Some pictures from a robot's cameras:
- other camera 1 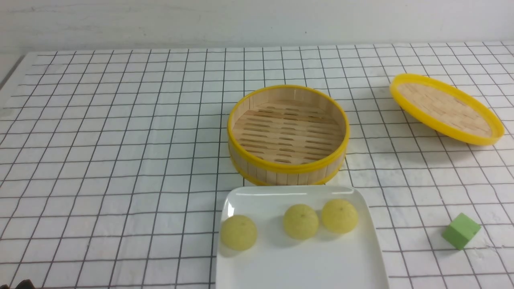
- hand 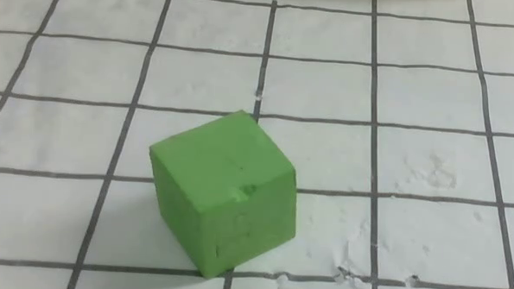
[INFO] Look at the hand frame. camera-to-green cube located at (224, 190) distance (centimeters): 23.9
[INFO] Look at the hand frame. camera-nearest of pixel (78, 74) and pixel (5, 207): pixel (5, 207)
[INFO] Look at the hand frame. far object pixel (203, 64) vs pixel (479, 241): pixel (203, 64)
